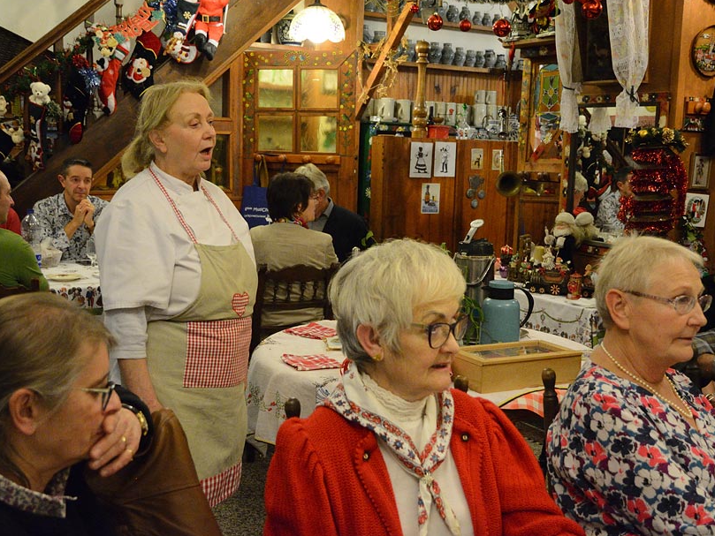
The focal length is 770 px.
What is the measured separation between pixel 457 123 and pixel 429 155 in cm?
220

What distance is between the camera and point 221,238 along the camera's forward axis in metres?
2.45

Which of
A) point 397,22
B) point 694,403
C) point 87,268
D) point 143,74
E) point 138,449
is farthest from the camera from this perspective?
point 397,22

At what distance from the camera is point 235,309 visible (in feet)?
8.07

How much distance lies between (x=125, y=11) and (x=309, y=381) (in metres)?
6.76

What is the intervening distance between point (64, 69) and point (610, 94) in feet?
14.8

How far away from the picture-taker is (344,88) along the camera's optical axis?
345 inches

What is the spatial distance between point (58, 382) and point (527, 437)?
3179mm

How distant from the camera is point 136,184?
2345 millimetres

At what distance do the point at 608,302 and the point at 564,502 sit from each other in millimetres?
518

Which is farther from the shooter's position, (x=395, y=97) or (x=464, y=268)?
(x=395, y=97)

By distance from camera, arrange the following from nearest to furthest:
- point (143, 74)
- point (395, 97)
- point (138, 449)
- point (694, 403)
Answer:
point (138, 449) → point (694, 403) → point (143, 74) → point (395, 97)

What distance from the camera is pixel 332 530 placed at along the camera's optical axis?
5.04 ft

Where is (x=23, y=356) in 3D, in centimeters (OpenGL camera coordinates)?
(-54, -14, -125)

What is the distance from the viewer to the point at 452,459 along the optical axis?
5.53 feet

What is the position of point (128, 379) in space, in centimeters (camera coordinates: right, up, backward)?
(-67, -33, -228)

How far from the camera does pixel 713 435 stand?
1935mm

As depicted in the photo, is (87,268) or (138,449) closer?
(138,449)

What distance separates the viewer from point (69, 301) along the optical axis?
1.39 metres

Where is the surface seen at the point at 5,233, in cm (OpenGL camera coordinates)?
(-166, 16, -363)

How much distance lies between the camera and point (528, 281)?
4.66 metres

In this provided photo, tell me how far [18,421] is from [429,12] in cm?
992

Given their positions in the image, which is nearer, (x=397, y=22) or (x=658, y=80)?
(x=658, y=80)
